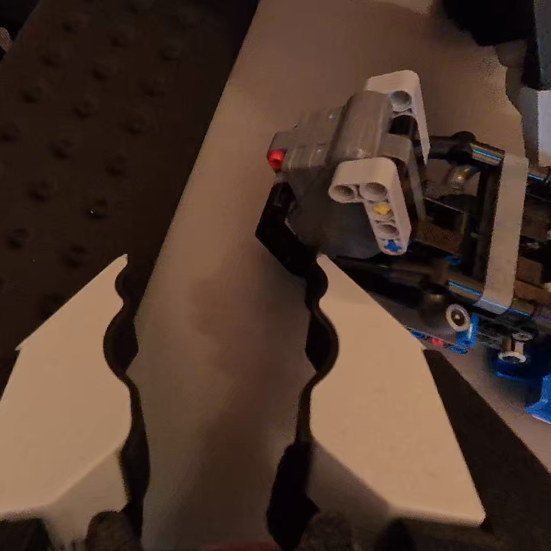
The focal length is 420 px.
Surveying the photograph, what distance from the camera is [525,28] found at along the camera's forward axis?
0.435ft

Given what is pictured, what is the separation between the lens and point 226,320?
0.17 meters

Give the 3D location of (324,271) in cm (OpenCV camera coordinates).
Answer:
(1.2, -0.1, 12.2)

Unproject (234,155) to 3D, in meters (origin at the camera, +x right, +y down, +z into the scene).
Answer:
(-0.022, -0.056, 0.203)

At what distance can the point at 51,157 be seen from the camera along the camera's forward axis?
16.6 centimetres

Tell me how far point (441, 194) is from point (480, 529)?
10.0 centimetres

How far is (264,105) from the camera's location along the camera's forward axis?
21.6 centimetres

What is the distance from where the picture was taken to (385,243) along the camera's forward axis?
120 millimetres

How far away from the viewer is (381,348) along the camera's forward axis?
0.09 meters

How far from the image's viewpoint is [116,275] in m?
0.11

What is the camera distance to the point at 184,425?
156 mm

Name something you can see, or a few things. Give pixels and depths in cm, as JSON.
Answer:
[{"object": "chassis", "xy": [537, 271], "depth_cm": 13.6}, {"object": "black dimpled slab", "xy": [73, 173], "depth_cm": 16.6}]
